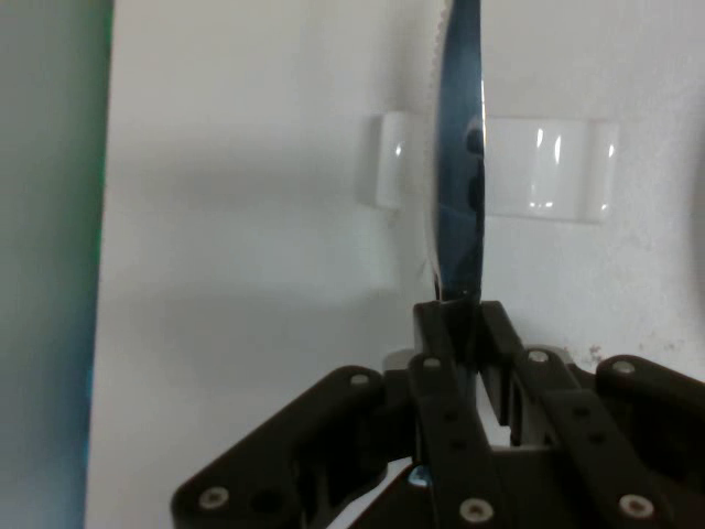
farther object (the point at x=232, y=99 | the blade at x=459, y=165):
the point at x=232, y=99
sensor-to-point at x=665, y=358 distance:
23.0 centimetres
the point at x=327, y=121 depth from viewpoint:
24.5 centimetres
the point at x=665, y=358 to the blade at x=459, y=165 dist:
11.3 centimetres
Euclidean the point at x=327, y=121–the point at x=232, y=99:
3.7 centimetres
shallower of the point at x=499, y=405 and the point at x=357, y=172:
the point at x=499, y=405
